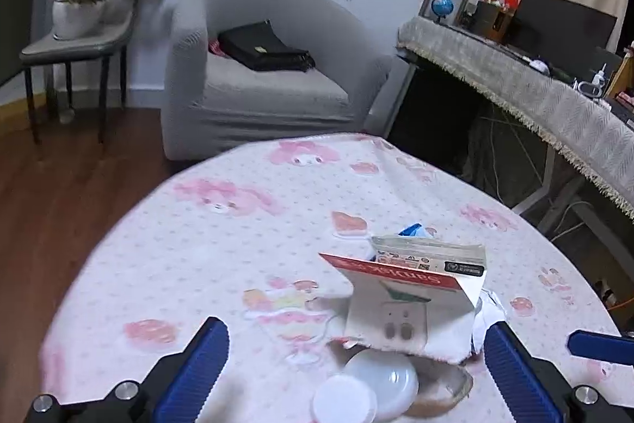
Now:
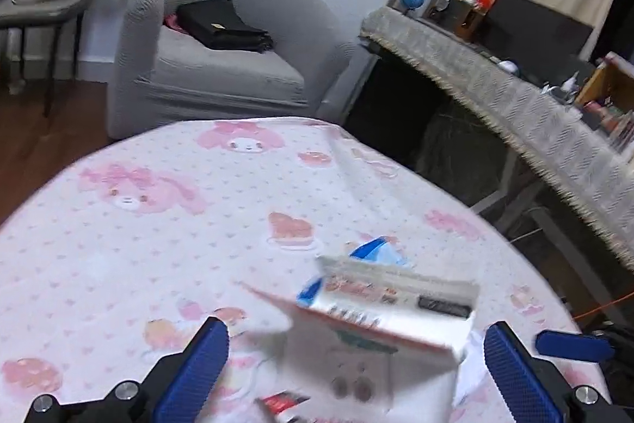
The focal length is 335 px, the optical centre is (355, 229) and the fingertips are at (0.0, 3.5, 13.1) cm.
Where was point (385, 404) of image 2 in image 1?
[422, 341]
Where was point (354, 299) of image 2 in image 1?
[398, 265]
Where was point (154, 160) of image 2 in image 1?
[235, 176]
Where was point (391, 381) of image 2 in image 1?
[426, 323]
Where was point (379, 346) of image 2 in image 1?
[417, 298]
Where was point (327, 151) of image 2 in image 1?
[374, 161]
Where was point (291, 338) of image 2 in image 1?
[353, 300]
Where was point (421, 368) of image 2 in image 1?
[448, 312]
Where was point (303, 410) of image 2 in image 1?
[363, 345]
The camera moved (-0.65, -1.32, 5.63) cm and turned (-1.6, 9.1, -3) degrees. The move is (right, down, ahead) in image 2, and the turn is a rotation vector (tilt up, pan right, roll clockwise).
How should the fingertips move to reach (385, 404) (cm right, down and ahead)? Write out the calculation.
Match in image 1: (422, 341)
Lens distortion: too large to triangulate
Estimated depth ≈ 11.6 cm
Right of the camera ≈ 1.2 cm
Down from the camera ≈ 6.7 cm
From the fingertips = (right, down, depth) − fingertips = (1.2, 6.7, 11.6) − (0.0, 3.5, 13.1) = (1.2, 3.2, -1.5) cm
Between the fingers? no
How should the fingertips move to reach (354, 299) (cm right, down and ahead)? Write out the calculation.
Match in image 1: (398, 265)
Lens distortion: small
Corrected for the turn = (398, 265) rotated by (1.6, -9.1, 3) degrees = (343, 256)
Parallax in y = 256 − 299 = -43 px
Pixels from centre = 256 − 229 = 27 px
Depth = (focal length × move down − pixels from centre × move ahead) / parallax = (335 × (-1.32) − 27 × 5.63) / (-43) = (-442.2 − 152.01) / (-43) = -594.21 / (-43) = 13.8 cm
Right of the camera = (x − centre x) × depth / focal length = (354 − 355) × 13.8 / 335 = 0.0 cm
Down from the camera = (y − centre y) × depth / focal length = (299 − 229) × 13.8 / 335 = 2.9 cm
From the fingertips = (right, down, depth) − fingertips = (0.0, 2.9, 13.8) − (0.0, 3.5, 13.1) = (0.0, -0.6, 0.7) cm
Between the fingers? maybe
